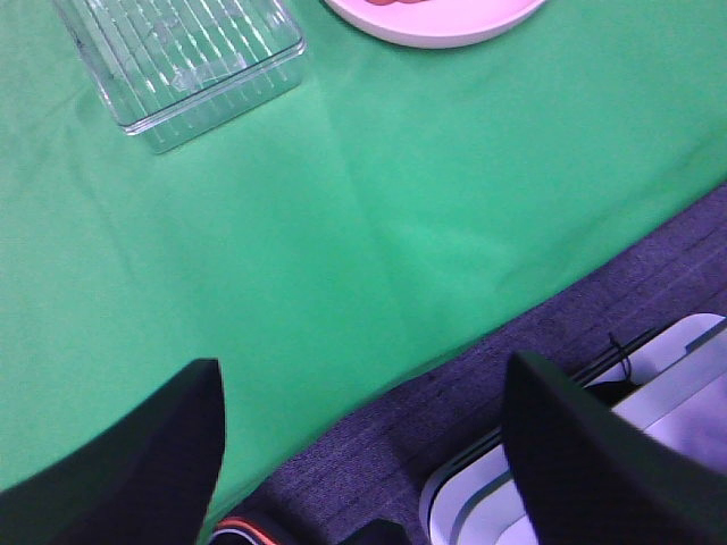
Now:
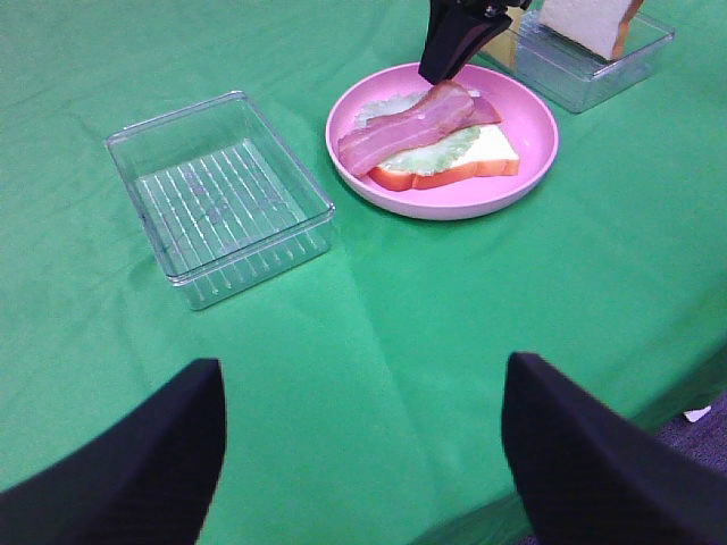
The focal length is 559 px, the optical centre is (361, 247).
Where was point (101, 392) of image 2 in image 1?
[68, 243]
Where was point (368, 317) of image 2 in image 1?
[346, 164]
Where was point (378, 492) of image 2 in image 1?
[356, 341]
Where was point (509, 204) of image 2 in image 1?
[506, 30]
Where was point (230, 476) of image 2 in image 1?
[213, 327]
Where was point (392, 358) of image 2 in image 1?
[371, 210]
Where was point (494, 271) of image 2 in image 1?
[482, 112]
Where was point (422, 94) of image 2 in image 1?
out of view
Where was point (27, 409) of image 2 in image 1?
out of view
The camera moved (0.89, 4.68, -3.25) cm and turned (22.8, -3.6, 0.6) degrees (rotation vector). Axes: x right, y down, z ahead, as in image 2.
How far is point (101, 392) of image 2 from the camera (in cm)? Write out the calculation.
In image 1: (68, 243)
Lens distortion: small
With the camera's turn undone = (68, 243) rotated by (-22.8, 3.6, -0.6) degrees = (91, 477)
Disparity in y = 477 - 392 = 85 px
Pixels from centre = 477 - 247 = 230 px
Depth = (focal length * move down - pixels from centre * move ahead) / disparity = (559 * 4.68 - 230 * (-3.25)) / 85 = (2616.12 - (-747.5)) / 85 = 3363.62 / 85 = 39.6 cm
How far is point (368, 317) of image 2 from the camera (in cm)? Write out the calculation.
In image 1: (346, 164)
Lens distortion: small
With the camera's turn undone = (346, 164) rotated by (-22.8, 3.6, -0.6) degrees = (382, 390)
Disparity in y = 390 - 317 = 73 px
Pixels from centre = 390 - 247 = 143 px
Depth = (focal length * move down - pixels from centre * move ahead) / disparity = (559 * 4.68 - 143 * (-3.25)) / 73 = (2616.12 - (-464.75)) / 73 = 3080.87 / 73 = 42.2 cm
